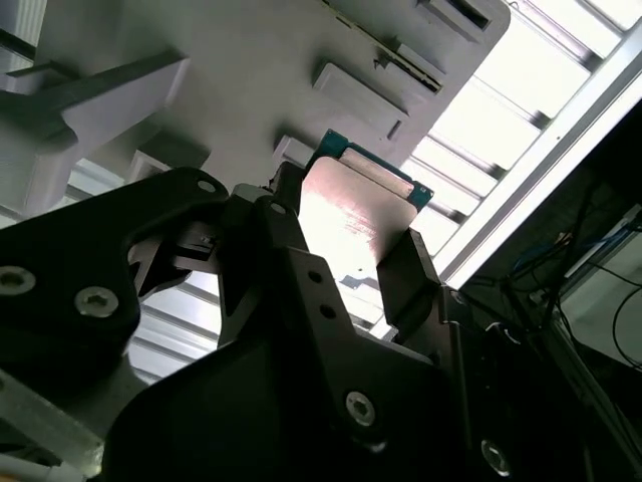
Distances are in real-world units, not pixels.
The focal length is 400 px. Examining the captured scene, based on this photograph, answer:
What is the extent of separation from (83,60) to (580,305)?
4.606ft

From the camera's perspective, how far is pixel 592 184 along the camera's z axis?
1.12m

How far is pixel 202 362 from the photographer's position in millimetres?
67

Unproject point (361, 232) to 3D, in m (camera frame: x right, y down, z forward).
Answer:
(0.016, -0.002, 0.147)

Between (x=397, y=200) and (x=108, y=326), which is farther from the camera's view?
(x=397, y=200)

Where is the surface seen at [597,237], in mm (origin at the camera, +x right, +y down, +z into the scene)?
(789, -4, 1117)

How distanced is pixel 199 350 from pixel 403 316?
274mm

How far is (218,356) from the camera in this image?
0.226ft

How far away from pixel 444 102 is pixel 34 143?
20.7cm

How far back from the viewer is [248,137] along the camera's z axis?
0.25 m

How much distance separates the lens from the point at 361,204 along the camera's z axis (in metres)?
0.14

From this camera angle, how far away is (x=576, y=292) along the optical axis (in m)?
1.19

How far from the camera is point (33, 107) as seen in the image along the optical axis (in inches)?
4.59

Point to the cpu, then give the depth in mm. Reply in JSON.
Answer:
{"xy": [356, 217], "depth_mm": 143}

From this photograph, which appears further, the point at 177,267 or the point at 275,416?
the point at 177,267

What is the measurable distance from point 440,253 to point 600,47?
0.518ft

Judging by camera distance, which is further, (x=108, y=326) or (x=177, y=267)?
(x=177, y=267)

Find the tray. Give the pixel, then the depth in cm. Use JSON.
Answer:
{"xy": [251, 71], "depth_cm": 23.0}

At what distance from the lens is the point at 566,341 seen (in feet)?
3.51
